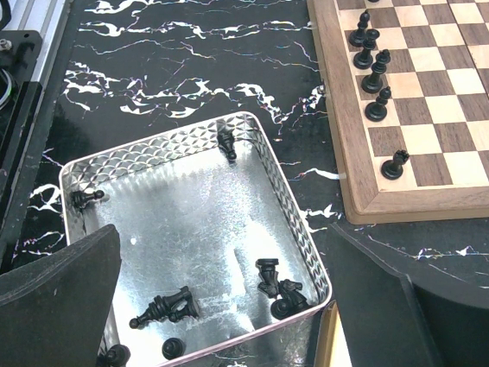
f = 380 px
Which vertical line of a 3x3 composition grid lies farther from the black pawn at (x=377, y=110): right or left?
left

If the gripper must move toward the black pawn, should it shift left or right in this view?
right

